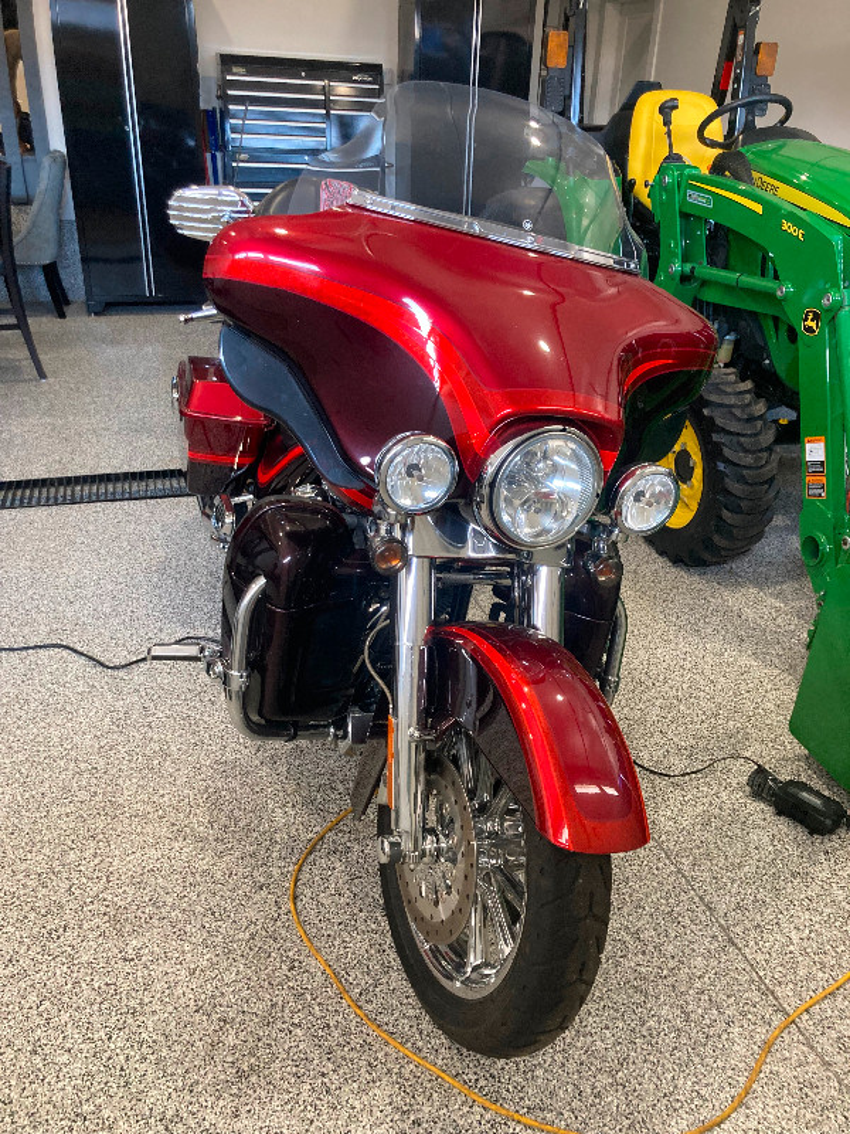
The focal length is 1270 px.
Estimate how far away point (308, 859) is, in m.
2.345
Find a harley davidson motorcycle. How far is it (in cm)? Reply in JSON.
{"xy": [444, 516], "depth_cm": 186.4}
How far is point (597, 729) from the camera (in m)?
1.724
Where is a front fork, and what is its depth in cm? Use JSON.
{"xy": [415, 686], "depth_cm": 189.6}
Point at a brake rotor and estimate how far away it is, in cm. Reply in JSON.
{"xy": [442, 861], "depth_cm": 201.4}
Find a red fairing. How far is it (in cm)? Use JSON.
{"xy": [463, 322], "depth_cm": 180.0}
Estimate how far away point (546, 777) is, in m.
1.678
